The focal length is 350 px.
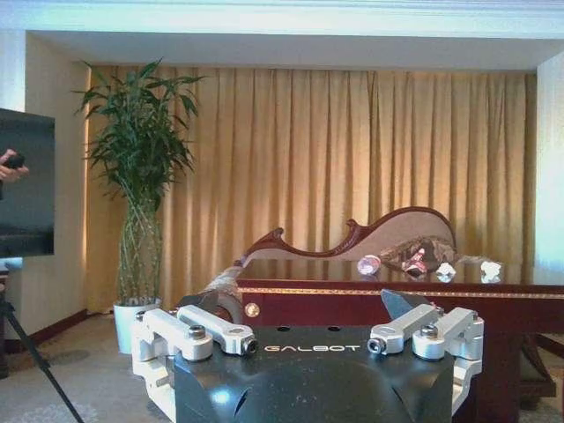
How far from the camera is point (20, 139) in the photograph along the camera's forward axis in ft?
7.172

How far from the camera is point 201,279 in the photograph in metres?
3.228

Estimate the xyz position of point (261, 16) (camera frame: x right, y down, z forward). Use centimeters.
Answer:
(-15.5, -139.9, 241.5)

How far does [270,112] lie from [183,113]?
801 mm

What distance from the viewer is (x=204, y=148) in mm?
3225

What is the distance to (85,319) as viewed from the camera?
3.138 metres

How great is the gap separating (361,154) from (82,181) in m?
2.561

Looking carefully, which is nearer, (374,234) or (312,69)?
(374,234)

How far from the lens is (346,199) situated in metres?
3.236

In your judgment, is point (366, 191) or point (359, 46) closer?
point (359, 46)

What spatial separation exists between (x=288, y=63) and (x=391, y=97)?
3.337 feet

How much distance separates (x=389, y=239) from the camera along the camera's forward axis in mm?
2625

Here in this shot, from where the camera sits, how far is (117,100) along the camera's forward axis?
7.975ft

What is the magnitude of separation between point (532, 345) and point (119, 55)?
348.2cm

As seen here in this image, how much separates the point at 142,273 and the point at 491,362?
2.244m

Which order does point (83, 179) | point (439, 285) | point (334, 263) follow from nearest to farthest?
1. point (439, 285)
2. point (334, 263)
3. point (83, 179)

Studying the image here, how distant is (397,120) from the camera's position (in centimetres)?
325.3

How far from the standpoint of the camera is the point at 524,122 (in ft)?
10.600

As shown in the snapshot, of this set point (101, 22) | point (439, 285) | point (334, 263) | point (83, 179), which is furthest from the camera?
point (83, 179)

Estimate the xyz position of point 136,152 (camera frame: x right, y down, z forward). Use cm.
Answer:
(-102.0, -44.4, 239.5)

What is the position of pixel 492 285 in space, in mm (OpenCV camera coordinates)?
(650, 215, 1073)

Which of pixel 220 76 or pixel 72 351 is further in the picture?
pixel 220 76

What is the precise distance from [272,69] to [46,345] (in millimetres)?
2951
